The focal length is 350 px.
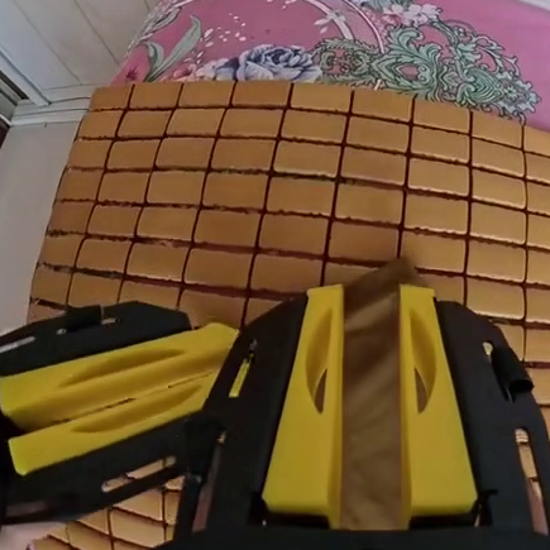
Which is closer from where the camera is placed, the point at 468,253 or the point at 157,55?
the point at 468,253

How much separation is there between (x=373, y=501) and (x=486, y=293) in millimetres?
138

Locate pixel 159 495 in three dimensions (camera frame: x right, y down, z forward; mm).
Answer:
(-78, 132, 195)

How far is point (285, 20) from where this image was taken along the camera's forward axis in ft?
0.816

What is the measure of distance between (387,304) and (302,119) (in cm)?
12.8

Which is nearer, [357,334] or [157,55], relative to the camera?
[357,334]

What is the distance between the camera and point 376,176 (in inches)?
7.95

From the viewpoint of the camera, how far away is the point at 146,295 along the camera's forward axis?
0.214m

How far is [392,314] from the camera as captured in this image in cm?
18.1

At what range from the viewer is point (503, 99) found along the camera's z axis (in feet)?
0.677

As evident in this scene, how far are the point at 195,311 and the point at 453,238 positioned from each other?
0.511 feet

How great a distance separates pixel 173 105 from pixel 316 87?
0.331 feet

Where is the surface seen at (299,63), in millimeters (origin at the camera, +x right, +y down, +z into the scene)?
(10, -154, 237)

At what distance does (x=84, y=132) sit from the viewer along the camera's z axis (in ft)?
0.822

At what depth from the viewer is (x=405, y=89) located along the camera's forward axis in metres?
0.219

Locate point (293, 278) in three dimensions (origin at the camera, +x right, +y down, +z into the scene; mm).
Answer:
(10, 2, 199)

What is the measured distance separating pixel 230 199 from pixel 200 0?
0.212 meters

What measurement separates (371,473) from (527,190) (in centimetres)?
20.1

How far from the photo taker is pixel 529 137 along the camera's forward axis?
0.190 m

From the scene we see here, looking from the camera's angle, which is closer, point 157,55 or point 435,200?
point 435,200

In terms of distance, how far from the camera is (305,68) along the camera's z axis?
235 millimetres
